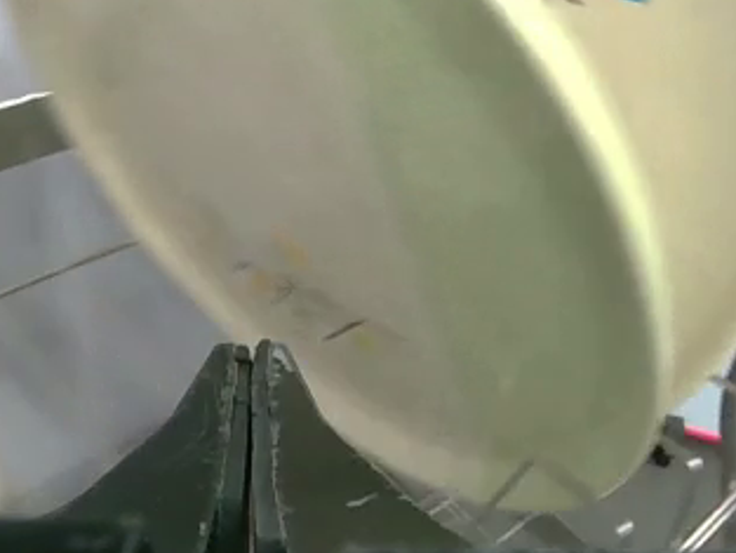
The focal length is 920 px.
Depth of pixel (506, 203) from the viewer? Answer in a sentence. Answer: Pixel (506, 203) has a depth from the camera of 0.169 m.
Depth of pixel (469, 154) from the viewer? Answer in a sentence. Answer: Pixel (469, 154) has a depth from the camera of 0.166 m.
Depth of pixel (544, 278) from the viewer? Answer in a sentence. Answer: Pixel (544, 278) has a depth from the camera of 0.177 m.
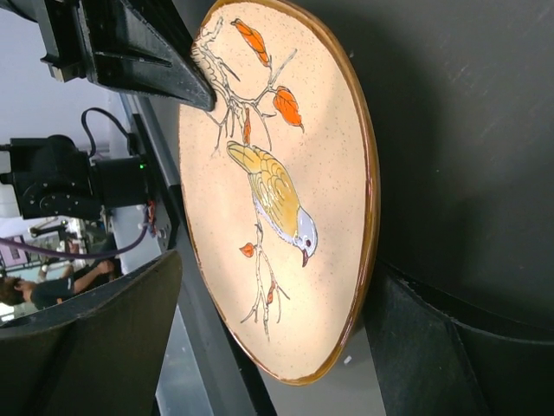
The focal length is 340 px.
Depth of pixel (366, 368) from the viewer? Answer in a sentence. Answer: Pixel (366, 368) has a depth from the camera of 0.159 m.
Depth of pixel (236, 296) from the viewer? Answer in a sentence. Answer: Pixel (236, 296) has a depth from the camera of 0.236 m.
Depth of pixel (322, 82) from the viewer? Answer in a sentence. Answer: Pixel (322, 82) has a depth from the camera of 0.129 m.
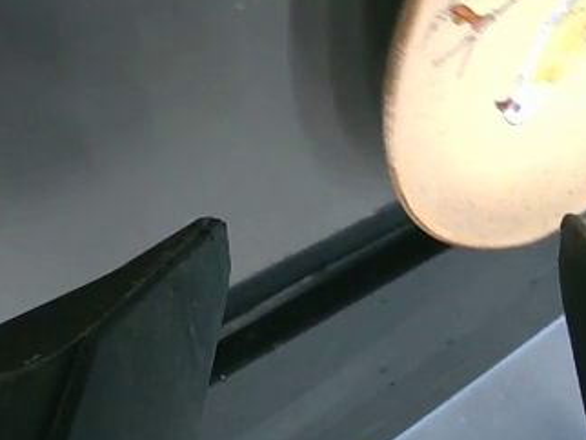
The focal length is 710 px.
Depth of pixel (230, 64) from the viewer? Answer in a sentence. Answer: Pixel (230, 64) has a depth from the camera of 0.170 m.
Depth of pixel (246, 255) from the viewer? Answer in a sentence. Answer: Pixel (246, 255) has a depth from the camera of 0.218 m.
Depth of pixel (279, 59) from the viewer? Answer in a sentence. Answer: Pixel (279, 59) has a depth from the camera of 0.177 m.
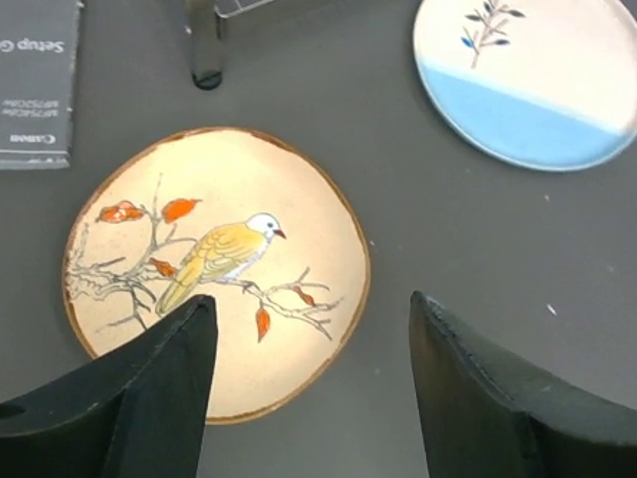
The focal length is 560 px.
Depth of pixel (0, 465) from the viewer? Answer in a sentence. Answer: Pixel (0, 465) has a depth from the camera of 0.049 m.
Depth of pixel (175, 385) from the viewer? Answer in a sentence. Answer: Pixel (175, 385) has a depth from the camera of 0.106 m.
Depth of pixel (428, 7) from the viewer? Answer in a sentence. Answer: Pixel (428, 7) has a depth from the camera of 0.474 m.
